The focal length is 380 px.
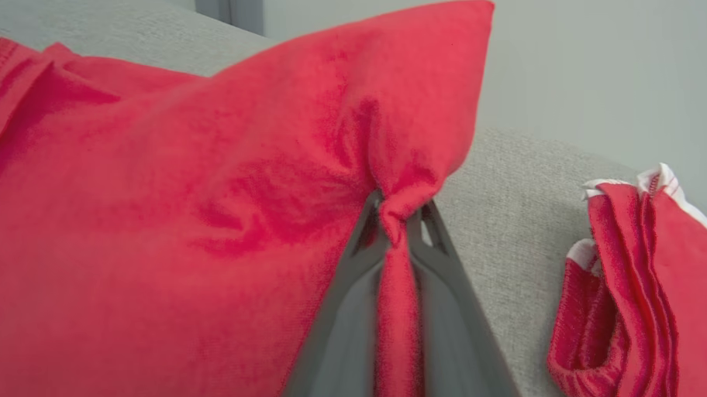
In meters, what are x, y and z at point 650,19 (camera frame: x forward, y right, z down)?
(0.433, 0.375, -0.225)

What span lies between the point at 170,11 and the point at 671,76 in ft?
2.000

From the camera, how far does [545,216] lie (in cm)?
22.4

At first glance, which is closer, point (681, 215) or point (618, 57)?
point (681, 215)

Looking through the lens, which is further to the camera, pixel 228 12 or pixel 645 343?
pixel 228 12

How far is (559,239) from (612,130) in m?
0.478

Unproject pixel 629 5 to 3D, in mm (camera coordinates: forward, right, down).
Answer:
(427, 343, -239)

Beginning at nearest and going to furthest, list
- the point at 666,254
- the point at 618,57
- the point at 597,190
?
1. the point at 666,254
2. the point at 597,190
3. the point at 618,57

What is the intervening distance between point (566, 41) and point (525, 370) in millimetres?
479

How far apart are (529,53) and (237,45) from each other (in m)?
0.423

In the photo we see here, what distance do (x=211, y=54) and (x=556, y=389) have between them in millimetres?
269

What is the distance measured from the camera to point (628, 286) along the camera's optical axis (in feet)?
0.519

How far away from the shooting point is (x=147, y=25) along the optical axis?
0.256 metres

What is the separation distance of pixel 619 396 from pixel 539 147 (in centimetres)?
17.6

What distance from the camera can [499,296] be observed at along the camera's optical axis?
18.6 centimetres

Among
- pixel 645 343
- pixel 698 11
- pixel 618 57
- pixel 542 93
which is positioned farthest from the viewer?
pixel 542 93

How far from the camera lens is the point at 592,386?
143 millimetres

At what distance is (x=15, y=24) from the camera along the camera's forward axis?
0.743 ft

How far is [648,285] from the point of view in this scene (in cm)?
15.7

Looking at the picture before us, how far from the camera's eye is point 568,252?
0.211m

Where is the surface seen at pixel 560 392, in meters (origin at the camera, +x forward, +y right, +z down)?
(0.166, 0.091, 0.085)

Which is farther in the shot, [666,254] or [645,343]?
[666,254]

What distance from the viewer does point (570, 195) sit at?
0.787 feet
